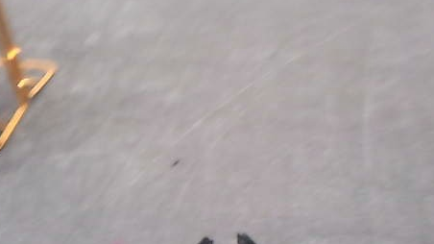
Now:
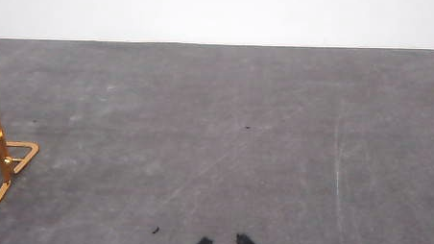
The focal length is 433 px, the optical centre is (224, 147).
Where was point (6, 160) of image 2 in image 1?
[19, 85]
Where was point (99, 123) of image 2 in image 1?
[116, 46]
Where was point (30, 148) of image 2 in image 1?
[45, 71]
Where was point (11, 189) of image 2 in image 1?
[27, 113]
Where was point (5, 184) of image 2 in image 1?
[21, 108]
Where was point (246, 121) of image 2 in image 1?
[271, 49]
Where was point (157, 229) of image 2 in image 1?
[177, 161]
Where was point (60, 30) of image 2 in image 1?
out of view
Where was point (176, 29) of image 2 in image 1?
out of view
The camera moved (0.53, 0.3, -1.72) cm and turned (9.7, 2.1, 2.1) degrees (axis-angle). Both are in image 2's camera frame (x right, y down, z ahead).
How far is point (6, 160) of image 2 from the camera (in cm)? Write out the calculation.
Same point in image 1: (19, 85)
Lens distortion: small
Corrected for the turn = (19, 85) rotated by (-9.7, -2.1, -2.1) degrees = (0, 166)
Parallax in x = 0 - 6 = -6 px, too small to triangulate
Estimated depth ≈ 34.6 cm
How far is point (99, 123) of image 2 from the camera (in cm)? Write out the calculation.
Same point in image 1: (116, 46)
Lens distortion: small
Corrected for the turn = (116, 46) rotated by (-9.7, -2.1, -2.1) degrees = (99, 125)
Parallax in y = 125 - 123 = 2 px, too small to triangulate
Estimated depth ≈ 45.2 cm
